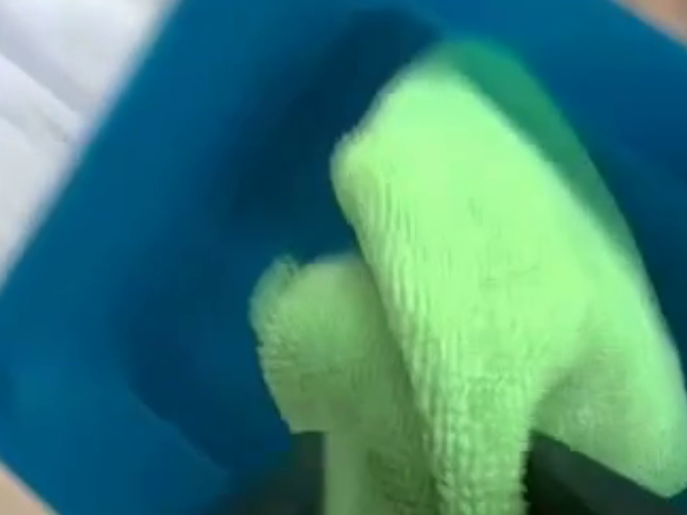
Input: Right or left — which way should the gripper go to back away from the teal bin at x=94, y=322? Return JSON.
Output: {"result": "right"}
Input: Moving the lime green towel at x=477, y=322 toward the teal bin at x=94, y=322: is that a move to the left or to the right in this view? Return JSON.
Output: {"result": "left"}
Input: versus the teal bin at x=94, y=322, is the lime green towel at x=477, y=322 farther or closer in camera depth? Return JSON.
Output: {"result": "closer"}
